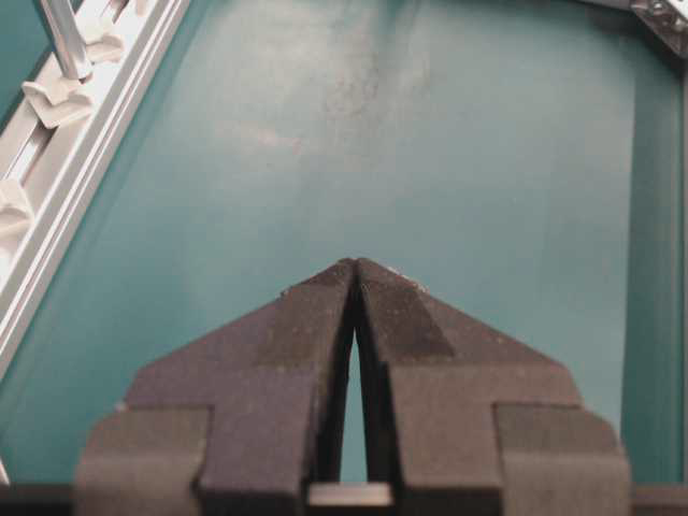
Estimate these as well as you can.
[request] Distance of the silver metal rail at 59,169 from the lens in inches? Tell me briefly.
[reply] Estimated at 9.6 in.
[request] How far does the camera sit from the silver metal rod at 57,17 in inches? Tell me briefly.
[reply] 9.2 in or so.
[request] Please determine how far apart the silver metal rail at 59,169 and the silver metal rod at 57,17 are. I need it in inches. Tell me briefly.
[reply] They're about 2.0 in apart.
